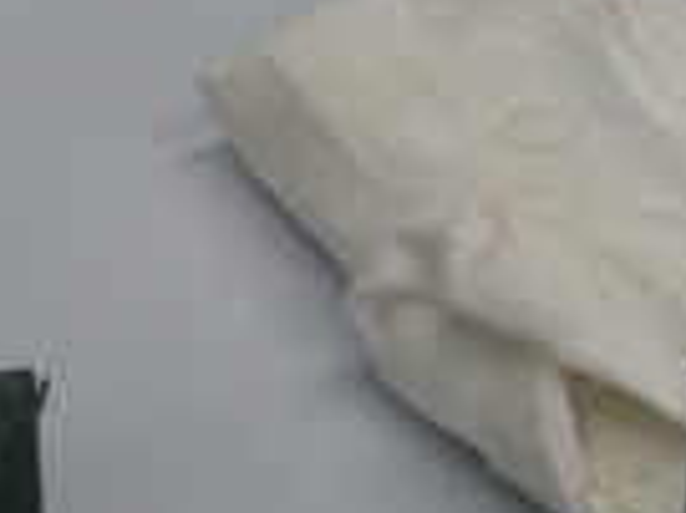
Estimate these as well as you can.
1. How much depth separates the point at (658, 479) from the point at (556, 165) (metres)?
0.032 m
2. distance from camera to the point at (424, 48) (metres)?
0.232 m
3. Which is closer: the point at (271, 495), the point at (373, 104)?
the point at (271, 495)
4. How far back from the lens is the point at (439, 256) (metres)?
0.190 m
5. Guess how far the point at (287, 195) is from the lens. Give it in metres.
0.230 m
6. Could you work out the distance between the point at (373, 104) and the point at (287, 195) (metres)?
0.026 m
